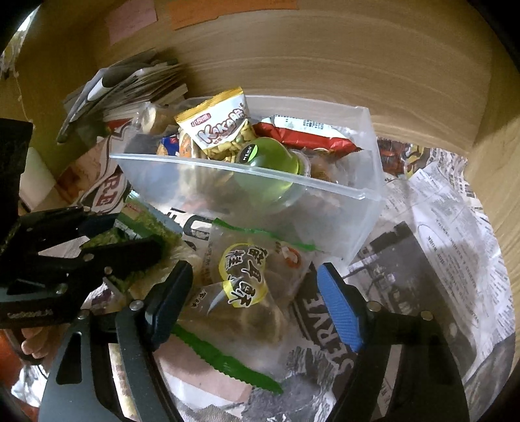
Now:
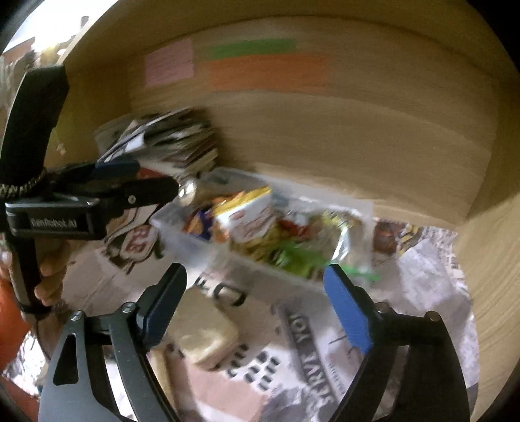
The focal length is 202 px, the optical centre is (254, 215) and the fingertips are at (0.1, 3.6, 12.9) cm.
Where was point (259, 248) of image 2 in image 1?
[229, 156]
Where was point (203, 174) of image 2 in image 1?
[170, 106]
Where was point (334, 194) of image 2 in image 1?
[322, 103]
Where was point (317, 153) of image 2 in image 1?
[296, 68]
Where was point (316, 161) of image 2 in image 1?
[296, 77]
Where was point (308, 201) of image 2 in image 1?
[290, 111]
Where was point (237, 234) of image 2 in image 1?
[202, 140]
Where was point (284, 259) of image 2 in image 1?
[258, 157]
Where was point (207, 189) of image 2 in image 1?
[171, 113]
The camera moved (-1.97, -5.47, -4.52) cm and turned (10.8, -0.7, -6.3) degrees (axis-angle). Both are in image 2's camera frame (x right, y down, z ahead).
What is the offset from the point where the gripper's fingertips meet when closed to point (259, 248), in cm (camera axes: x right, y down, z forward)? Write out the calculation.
Match in image 1: (229, 156)
Lens distortion: small
With the camera's turn undone = (229, 156) rotated by (-10.8, 0.7, 6.3) degrees = (237, 193)
Parallax in y = 193 - 248 = -55 px
Pixels from centre = 193 - 215 = -22 px
Depth = (focal length * move down - pixels from centre * move ahead) / parallax = (202 * (-5.47) - (-22) * (-4.52)) / (-55) = (-1104.94 - 99.44) / (-55) = -1204.38 / (-55) = 21.9 cm
Right of the camera = (x - centre x) * depth / focal length = (259 - 254) * 21.9 / 202 = 0.5 cm
Down from the camera = (y - centre y) * depth / focal length = (248 - 215) * 21.9 / 202 = 3.6 cm
Offset = (right, down, depth) - fingertips = (0.5, 3.6, 21.9) - (0.1, 3.6, 12.9) = (0.4, 0.0, 9.0) cm
Would the fingertips close on that exact spot? no
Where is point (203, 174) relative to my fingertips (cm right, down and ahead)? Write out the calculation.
Match in image 1: (170, 106)
Lens distortion: too large to triangulate
Depth ~ 31.9 cm
Right of the camera ~ -8.4 cm
Down from the camera ~ -6.6 cm
Offset = (right, down, depth) - fingertips = (-8.4, -6.6, 31.9) - (0.1, 3.6, 12.9) = (-8.5, -10.2, 19.0) cm
Would the fingertips close on that exact spot? no
